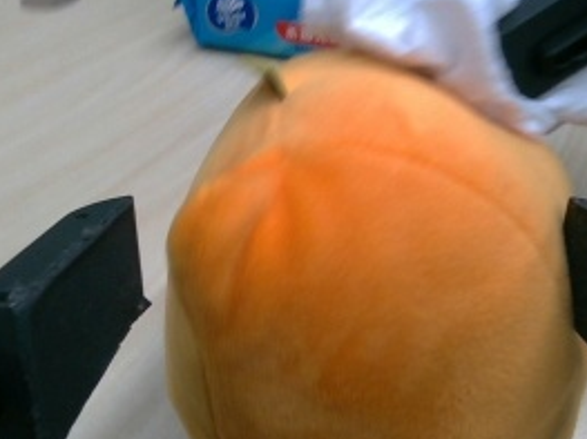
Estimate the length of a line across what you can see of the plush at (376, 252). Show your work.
Physical size ≈ 7.3 cm
Edge pixels: (168, 252), (563, 252)
Size in pixels = 563 - 168 = 395 px
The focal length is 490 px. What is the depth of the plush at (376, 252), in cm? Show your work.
Distance = focal length * physical size / size in pixels = 490 * 7.3 / 395 = 9.1 cm
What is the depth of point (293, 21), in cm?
30.8
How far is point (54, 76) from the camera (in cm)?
31.9
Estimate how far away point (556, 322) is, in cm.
8.2
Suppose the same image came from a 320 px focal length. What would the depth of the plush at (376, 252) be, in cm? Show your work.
Distance = focal length * physical size / size in pixels = 320 * 7.3 / 395 = 5.9 cm
